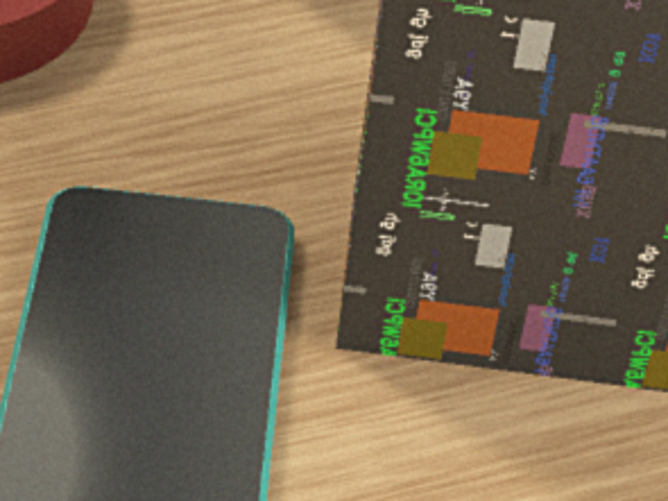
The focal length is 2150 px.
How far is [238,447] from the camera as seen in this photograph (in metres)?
0.576

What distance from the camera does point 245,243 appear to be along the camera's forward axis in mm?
633

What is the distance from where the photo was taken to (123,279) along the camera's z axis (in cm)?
61.7

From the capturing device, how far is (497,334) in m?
0.606

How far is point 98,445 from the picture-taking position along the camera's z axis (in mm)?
572

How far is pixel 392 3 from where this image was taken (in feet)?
1.739

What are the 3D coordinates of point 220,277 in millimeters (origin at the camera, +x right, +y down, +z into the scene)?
(-33, 8, 622)

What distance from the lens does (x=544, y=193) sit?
569mm

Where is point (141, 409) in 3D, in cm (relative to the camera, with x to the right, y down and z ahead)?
(-5.2, 4.3, 58.2)

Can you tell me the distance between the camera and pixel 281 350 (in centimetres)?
60.5

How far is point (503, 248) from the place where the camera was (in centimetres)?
58.3

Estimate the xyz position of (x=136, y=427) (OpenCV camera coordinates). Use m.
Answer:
(-0.053, 0.048, 0.578)
